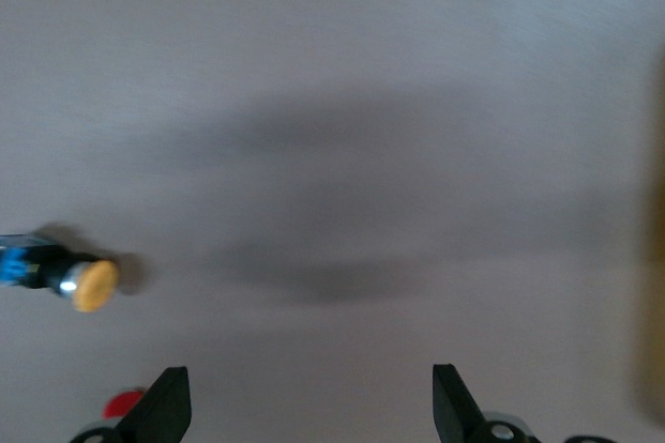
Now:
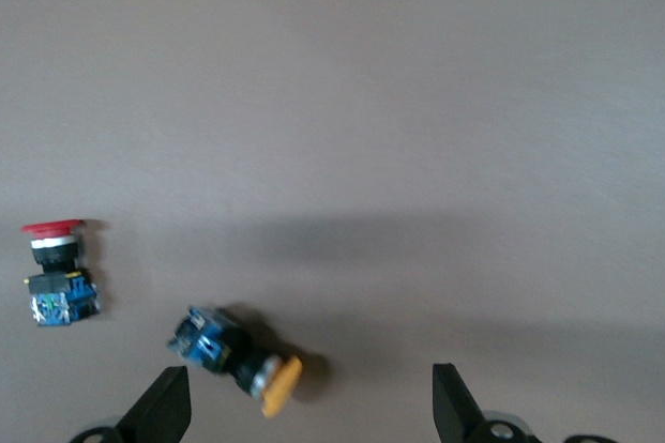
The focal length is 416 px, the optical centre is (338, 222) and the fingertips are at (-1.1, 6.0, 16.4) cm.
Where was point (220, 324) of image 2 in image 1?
[26, 246]
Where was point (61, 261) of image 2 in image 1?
out of view
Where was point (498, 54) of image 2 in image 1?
out of view
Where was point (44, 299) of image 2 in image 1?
out of view
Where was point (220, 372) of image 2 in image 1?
[35, 286]
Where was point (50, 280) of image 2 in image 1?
out of view
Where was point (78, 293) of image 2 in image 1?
out of view
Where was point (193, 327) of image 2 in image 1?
out of view
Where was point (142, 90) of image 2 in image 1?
out of view
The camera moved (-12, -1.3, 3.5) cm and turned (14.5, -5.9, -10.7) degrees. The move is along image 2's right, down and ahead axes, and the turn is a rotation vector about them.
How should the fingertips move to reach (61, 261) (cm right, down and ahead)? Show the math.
In image 1: out of view, so can't triangulate
Depth by eye ≈ 30.6 cm
Right of the camera ≈ -20.6 cm
Down from the camera ≈ 2.9 cm
Offset = (right, down, depth) - fingertips = (-20.6, 2.9, 30.6) - (-1.1, 6.0, 16.4) = (-19.5, -3.1, 14.2) cm
Is that point where the fingertips would close? no
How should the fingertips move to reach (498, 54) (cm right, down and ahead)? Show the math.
In image 1: out of view, so can't triangulate
Depth by eye ≈ 22.8 cm
Right of the camera ≈ 8.9 cm
Down from the camera ≈ -9.3 cm
Offset = (right, down, depth) - fingertips = (8.9, -9.3, 22.8) - (-1.1, 6.0, 16.4) = (10.0, -15.3, 6.4) cm
Is that point where the fingertips would close? no
